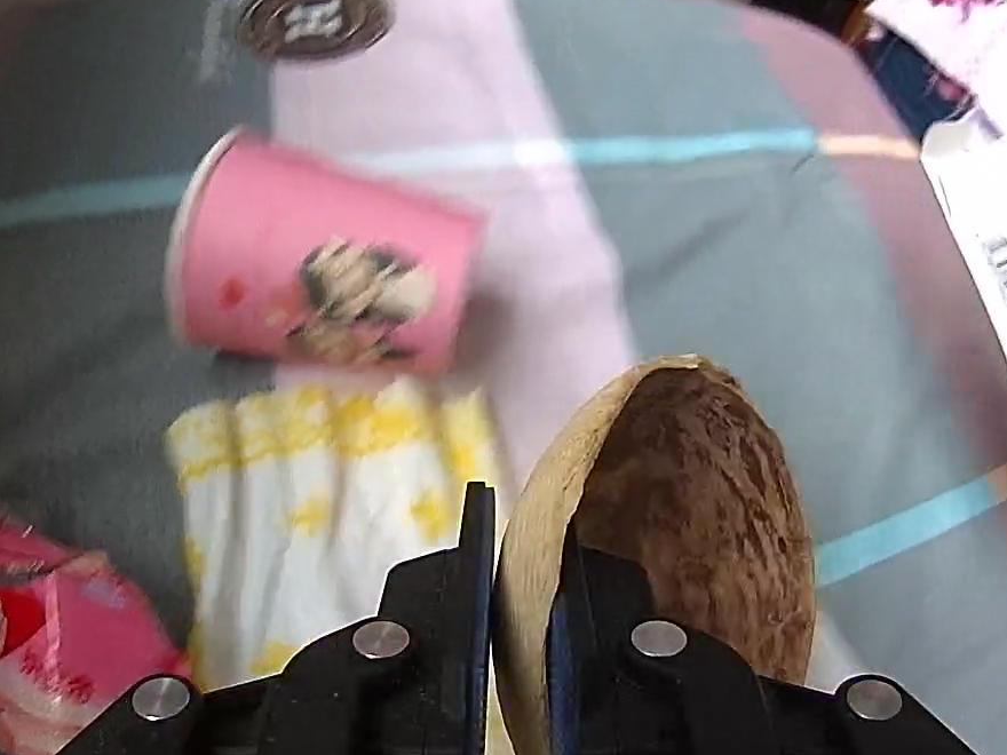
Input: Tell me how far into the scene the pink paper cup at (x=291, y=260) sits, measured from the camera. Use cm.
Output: The estimated depth of the pink paper cup at (x=291, y=260) from the camera is 19 centimeters.
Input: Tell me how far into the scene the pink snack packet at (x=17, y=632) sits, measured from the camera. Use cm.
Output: The estimated depth of the pink snack packet at (x=17, y=632) from the camera is 14 centimeters.
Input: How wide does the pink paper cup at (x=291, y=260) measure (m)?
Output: To fit around the pink paper cup at (x=291, y=260), the fingers should spread 0.06 meters.
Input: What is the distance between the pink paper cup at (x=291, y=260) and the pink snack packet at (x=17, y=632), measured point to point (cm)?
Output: The vector from the pink paper cup at (x=291, y=260) to the pink snack packet at (x=17, y=632) has a length of 13 centimeters.
